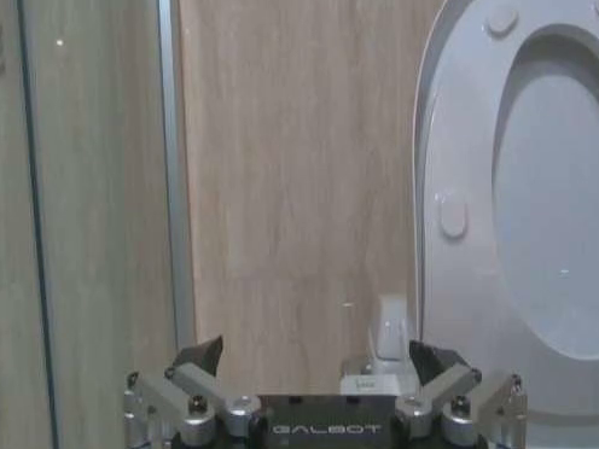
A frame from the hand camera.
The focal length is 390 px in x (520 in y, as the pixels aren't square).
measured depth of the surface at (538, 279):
50.7 cm
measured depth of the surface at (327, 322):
78.9 cm
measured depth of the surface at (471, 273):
45.0 cm
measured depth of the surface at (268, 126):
80.1 cm
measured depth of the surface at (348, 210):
78.3 cm
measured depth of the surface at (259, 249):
80.1 cm
